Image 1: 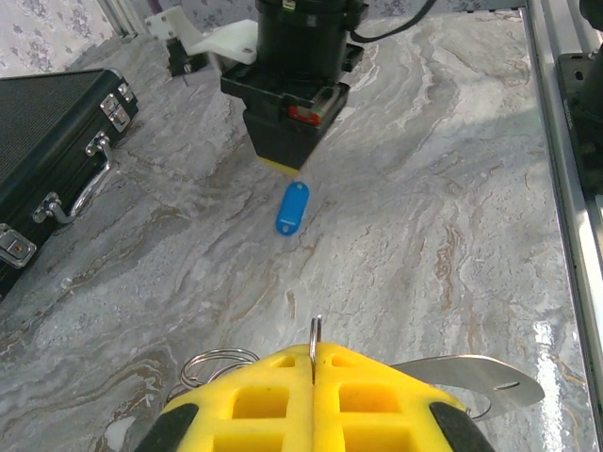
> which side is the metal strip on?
Right
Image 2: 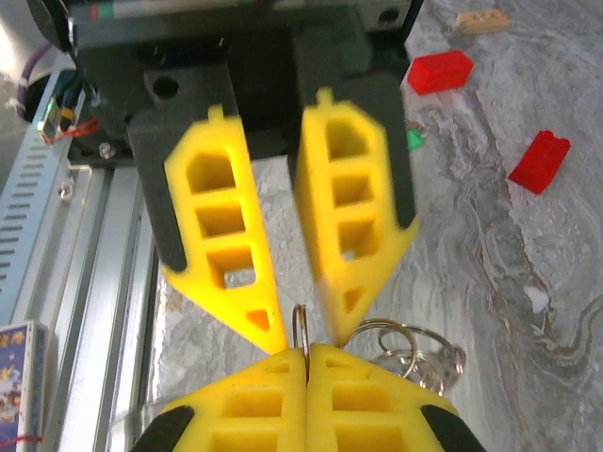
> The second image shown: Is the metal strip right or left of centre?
Left
